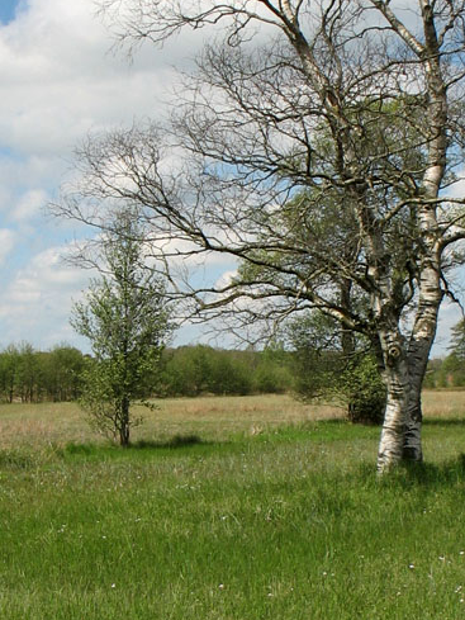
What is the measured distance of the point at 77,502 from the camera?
13.5m

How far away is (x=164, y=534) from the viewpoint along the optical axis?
34.9ft

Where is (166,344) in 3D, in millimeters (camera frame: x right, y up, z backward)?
(-1095, -588, -15070)

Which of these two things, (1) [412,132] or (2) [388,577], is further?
(1) [412,132]

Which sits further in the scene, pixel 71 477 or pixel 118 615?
pixel 71 477

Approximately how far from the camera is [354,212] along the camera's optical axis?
13169mm

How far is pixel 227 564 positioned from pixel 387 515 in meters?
2.82

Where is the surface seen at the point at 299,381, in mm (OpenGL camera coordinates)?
(3155, -3361, -42004)

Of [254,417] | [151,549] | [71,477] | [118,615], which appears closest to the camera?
[118,615]

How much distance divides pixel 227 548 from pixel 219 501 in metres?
3.06

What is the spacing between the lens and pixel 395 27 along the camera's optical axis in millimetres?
14745

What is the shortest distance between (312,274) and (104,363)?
1758cm

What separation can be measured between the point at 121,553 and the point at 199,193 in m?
5.65

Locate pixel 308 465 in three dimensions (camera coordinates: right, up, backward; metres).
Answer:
(1.50, -3.07, -17.55)

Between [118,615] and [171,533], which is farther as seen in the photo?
[171,533]

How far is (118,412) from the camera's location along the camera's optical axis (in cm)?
3023

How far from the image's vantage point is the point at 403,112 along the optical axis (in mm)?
13720

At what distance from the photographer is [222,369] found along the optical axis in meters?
71.4

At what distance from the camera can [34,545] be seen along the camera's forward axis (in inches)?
404

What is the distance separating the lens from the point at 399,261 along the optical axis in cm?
1338

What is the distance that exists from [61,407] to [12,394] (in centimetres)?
1914

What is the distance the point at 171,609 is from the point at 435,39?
10.4m

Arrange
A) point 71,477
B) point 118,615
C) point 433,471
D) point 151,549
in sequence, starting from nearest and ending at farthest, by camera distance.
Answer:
1. point 118,615
2. point 151,549
3. point 433,471
4. point 71,477
